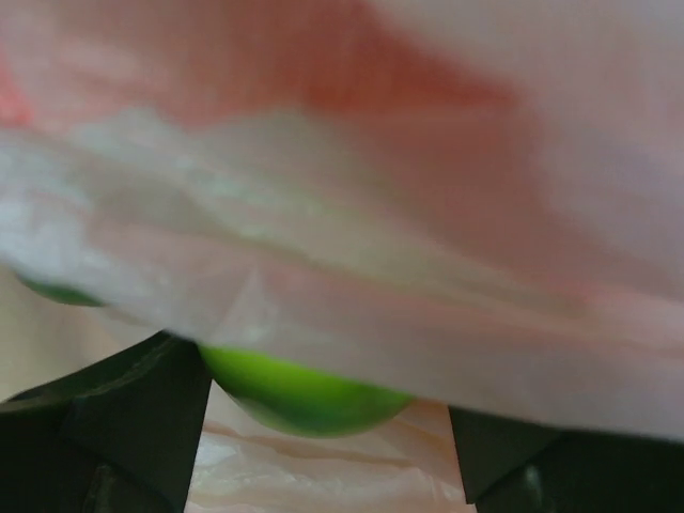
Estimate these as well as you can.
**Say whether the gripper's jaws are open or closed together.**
open

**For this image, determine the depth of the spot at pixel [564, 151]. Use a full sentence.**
Along the camera's viewing axis, the spot at pixel [564, 151] is 16.0cm out.

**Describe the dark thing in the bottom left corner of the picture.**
a black gripper finger

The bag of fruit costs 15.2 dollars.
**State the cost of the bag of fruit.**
15.2 dollars

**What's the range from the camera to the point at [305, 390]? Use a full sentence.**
The depth at the point at [305, 390] is 10.6cm.

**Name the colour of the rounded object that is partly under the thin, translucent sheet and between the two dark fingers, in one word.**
green

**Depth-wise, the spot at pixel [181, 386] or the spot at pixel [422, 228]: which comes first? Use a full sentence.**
In this photo, of the spot at pixel [181, 386] and the spot at pixel [422, 228], the one closer to the camera is the spot at pixel [181, 386].

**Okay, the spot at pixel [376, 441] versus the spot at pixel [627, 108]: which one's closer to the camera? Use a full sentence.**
Depth-wise, of the spot at pixel [376, 441] and the spot at pixel [627, 108], the nearer is the spot at pixel [627, 108].

